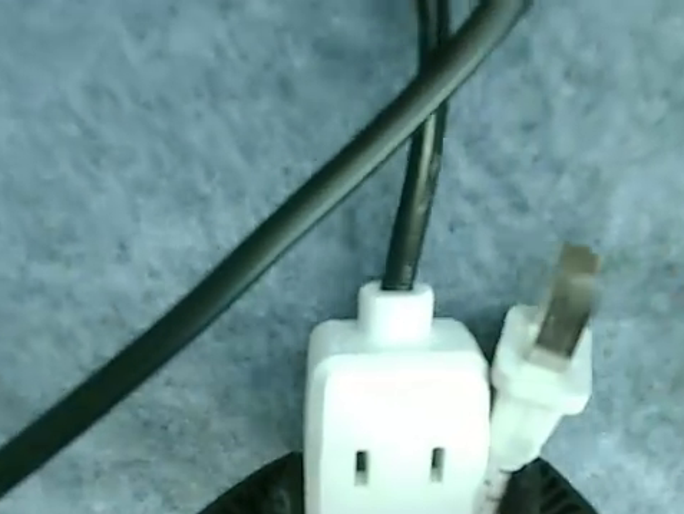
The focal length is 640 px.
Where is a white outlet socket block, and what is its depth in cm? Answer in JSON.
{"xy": [396, 386], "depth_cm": 9.8}
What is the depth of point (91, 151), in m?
0.10
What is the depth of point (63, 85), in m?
0.10
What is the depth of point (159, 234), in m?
0.10
